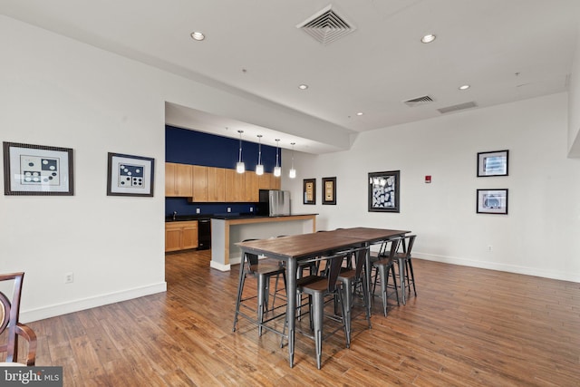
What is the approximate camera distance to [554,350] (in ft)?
7.93

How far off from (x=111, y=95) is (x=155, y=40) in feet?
3.02

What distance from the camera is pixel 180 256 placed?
6172 millimetres

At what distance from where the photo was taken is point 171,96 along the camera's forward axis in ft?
12.5

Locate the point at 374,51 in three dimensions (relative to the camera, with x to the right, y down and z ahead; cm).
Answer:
(101, -169, 322)

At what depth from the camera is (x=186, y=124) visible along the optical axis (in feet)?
15.8

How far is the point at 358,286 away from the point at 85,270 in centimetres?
339

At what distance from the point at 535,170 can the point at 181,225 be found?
23.8ft

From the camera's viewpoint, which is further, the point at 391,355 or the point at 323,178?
the point at 323,178

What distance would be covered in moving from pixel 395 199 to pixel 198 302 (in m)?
4.92

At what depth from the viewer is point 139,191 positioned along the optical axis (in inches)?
142

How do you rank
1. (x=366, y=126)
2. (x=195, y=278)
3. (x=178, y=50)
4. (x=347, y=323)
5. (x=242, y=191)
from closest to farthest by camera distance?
(x=347, y=323) < (x=178, y=50) < (x=195, y=278) < (x=366, y=126) < (x=242, y=191)

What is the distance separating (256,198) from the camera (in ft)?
27.6

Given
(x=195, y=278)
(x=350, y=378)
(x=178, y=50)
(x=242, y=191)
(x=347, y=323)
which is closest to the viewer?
(x=350, y=378)

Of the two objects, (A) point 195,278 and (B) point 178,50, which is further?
(A) point 195,278

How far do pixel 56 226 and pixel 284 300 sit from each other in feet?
9.04

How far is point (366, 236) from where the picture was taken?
372 centimetres

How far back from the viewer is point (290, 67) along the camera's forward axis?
3.62 metres

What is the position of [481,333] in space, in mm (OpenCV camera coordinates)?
(1919, 1397, 2717)

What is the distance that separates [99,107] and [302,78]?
2643 millimetres

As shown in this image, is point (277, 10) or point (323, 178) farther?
point (323, 178)

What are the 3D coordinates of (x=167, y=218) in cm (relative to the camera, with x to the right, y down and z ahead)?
(-301, 62, 666)

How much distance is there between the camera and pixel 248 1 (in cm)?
242
